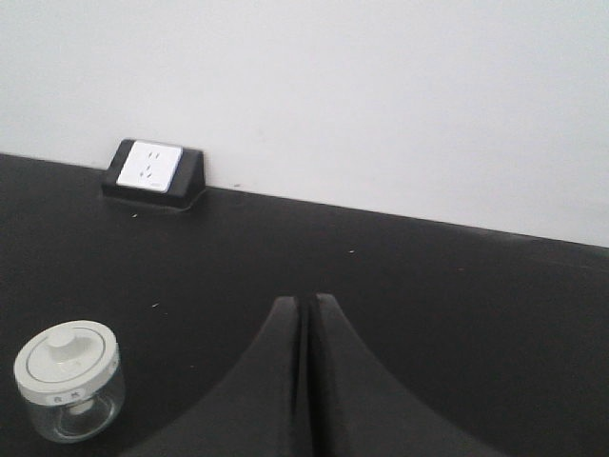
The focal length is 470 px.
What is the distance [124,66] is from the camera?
2.494ft

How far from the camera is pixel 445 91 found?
687 mm

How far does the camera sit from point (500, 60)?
650mm

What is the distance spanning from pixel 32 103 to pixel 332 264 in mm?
604

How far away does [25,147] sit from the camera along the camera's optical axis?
877mm

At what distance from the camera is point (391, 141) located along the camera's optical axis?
2.438 ft

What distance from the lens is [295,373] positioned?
0.287 feet

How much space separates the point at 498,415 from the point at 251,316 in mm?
289

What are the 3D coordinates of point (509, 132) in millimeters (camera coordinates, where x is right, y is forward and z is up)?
(304, 701, 121)

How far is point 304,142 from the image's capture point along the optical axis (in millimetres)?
772

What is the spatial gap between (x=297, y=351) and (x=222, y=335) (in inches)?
18.53

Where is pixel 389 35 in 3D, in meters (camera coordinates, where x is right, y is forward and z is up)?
(0.118, 0.660, 0.251)

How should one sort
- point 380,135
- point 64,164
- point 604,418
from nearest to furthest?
1. point 604,418
2. point 380,135
3. point 64,164

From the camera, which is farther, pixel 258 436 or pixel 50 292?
pixel 50 292

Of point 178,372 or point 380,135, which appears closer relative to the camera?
point 178,372

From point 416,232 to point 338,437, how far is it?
719 mm

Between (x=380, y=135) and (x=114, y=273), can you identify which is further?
(x=380, y=135)

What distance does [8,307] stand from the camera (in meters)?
0.556

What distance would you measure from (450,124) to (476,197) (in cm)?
13.7

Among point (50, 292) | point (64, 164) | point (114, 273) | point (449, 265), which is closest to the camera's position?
point (50, 292)

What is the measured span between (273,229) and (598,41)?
0.517 metres

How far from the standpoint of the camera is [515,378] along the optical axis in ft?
1.715

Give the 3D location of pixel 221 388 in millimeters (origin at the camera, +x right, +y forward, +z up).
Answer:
(-14, 79, -30)
